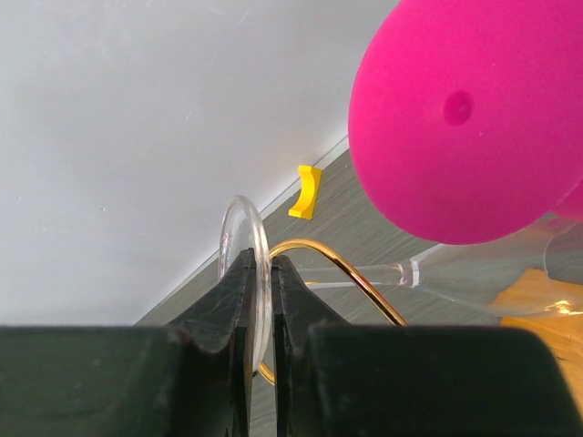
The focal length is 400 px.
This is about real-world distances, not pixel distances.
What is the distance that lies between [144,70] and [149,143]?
0.335ft

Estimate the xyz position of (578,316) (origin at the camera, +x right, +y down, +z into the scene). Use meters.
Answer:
(0.249, 0.085, 0.351)

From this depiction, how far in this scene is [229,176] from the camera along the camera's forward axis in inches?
22.19

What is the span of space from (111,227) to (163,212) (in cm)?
7.9

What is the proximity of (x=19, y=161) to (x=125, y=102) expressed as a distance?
0.458 ft

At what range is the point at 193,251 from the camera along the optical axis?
71.1 centimetres

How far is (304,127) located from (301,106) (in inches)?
1.49

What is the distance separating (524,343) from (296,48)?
1.424 feet

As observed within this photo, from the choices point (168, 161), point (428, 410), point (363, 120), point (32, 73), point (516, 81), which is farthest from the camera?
point (168, 161)

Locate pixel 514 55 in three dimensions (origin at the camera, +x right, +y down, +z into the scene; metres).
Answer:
(0.059, -0.043, 0.107)

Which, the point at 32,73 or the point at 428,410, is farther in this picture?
the point at 32,73

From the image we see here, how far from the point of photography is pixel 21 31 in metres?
0.310

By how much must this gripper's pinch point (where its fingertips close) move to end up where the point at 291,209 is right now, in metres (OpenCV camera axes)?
(0.010, -0.030, 0.433)

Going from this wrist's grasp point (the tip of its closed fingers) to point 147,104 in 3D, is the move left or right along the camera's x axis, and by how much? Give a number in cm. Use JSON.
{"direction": "left", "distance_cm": 14.5}

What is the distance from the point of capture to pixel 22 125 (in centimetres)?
38.0

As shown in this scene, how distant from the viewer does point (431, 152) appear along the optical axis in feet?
0.401

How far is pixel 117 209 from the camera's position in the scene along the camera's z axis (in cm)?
54.1

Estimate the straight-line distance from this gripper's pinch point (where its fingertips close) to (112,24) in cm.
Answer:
29.8

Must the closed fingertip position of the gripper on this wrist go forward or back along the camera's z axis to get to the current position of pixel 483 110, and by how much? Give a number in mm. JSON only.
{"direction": "back", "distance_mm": 37}

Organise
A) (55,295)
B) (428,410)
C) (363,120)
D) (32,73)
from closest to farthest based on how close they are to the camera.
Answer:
(428,410) < (363,120) < (32,73) < (55,295)

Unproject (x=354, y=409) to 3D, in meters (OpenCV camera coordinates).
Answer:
(0.005, 0.016, 0.032)

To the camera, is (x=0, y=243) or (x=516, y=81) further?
(x=0, y=243)

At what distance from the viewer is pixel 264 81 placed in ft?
1.455

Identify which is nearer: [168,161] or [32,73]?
[32,73]

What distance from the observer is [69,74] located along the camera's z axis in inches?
14.00

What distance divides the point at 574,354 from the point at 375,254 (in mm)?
222

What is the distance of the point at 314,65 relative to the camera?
0.451m
